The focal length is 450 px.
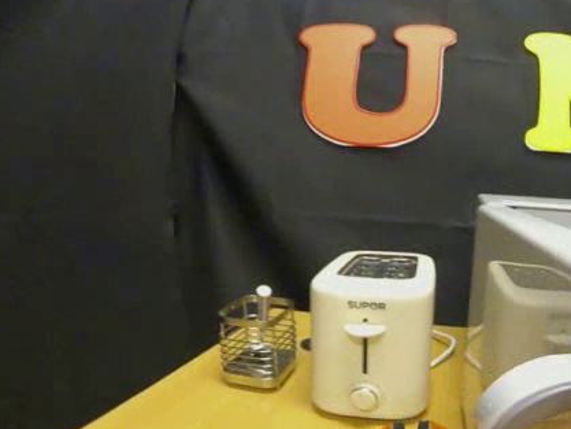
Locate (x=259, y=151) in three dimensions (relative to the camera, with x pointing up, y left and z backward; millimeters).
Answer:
(139, 55, -855)

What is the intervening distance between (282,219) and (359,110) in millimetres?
279

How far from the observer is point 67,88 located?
69.5 centimetres

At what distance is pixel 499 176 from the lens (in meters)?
0.73

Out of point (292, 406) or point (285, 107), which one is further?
point (285, 107)

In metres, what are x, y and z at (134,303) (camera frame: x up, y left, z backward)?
(-0.187, 0.307, -0.819)

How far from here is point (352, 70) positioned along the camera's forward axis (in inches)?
31.91

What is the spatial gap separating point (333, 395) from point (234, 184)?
57.8 cm

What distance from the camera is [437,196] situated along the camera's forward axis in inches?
30.06

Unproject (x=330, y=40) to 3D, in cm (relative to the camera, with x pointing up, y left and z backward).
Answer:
(39.7, -6.9, -82.3)

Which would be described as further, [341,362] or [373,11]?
[373,11]

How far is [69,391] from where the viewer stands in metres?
0.69

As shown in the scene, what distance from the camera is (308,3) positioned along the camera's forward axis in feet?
2.75

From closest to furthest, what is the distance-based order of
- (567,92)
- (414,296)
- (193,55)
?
(414,296) < (567,92) < (193,55)

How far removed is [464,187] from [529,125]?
0.19 m

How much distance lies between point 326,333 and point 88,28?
2.429ft

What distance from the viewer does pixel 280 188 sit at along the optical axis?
84.9 cm

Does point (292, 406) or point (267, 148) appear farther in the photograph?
point (267, 148)

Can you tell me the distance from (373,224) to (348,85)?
30.8 centimetres

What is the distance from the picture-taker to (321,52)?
2.714 feet

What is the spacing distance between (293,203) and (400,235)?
0.21 meters

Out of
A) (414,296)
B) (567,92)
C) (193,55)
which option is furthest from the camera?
(193,55)

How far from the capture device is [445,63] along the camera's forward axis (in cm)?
76.0
